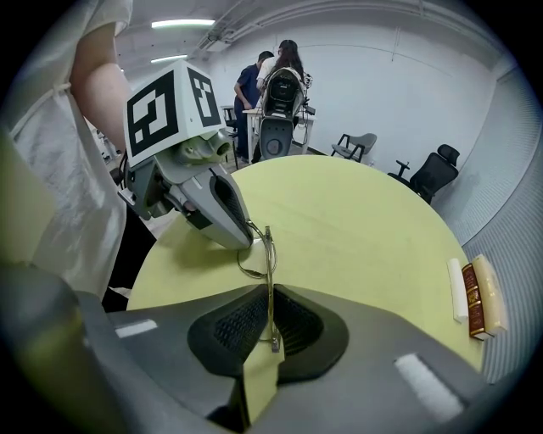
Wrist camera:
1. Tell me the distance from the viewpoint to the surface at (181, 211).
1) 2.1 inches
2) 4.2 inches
2
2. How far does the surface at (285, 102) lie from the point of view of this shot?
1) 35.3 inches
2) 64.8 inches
1
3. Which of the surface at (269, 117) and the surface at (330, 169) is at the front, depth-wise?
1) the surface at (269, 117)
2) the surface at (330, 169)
2
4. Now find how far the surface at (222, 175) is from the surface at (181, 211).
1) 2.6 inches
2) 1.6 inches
1
